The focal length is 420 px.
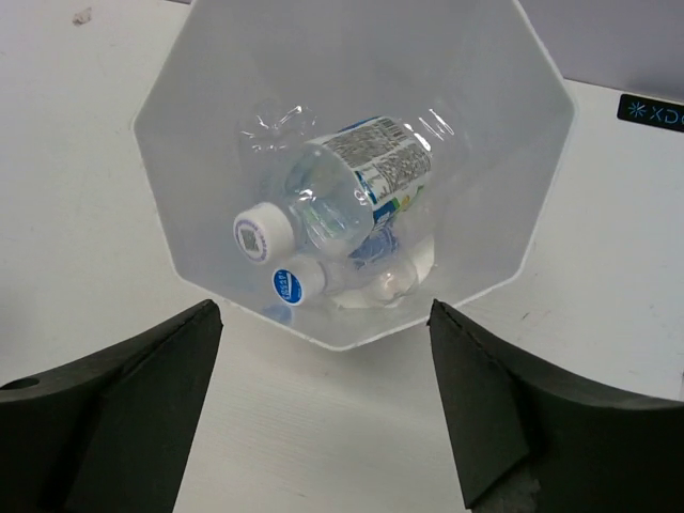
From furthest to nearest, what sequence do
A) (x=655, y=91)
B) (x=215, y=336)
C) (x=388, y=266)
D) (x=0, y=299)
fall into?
(x=0, y=299) → (x=655, y=91) → (x=388, y=266) → (x=215, y=336)

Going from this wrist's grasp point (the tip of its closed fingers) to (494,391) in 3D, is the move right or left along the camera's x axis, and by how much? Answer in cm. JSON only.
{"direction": "right", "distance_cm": 3.9}

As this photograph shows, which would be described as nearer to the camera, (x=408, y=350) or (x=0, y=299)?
(x=408, y=350)

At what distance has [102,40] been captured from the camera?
572 mm

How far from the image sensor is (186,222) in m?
0.228

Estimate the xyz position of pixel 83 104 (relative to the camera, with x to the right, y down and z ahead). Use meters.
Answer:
(-0.348, -0.214, 0.557)

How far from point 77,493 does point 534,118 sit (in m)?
0.248

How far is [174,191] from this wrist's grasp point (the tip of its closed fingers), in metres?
0.128

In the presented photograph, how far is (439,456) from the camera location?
43.9 cm

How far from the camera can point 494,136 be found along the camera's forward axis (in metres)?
0.281

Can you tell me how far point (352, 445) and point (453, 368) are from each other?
369 millimetres

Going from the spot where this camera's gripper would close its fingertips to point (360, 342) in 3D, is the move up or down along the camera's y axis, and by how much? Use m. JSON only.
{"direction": "down", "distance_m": 0.019}

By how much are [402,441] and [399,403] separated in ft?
0.130

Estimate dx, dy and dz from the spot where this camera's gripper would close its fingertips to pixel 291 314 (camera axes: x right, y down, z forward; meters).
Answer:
(-0.023, 0.013, 0.089)

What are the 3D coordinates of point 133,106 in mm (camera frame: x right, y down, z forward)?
(-277, -207, 549)

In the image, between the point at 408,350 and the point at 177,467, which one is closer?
the point at 177,467

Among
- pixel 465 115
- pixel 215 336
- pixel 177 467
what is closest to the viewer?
pixel 177 467

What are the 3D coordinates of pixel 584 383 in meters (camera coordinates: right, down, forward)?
(0.046, 0.023, 0.078)

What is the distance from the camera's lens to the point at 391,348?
1.520 feet

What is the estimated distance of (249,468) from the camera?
455 millimetres

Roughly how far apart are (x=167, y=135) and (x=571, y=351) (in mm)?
436

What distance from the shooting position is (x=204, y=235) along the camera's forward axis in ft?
0.799

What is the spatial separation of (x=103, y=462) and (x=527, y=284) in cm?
45.7

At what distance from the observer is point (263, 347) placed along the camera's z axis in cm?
47.7

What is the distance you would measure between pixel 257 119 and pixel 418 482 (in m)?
0.387

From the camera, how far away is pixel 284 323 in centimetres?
20.0

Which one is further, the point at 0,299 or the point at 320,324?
the point at 0,299
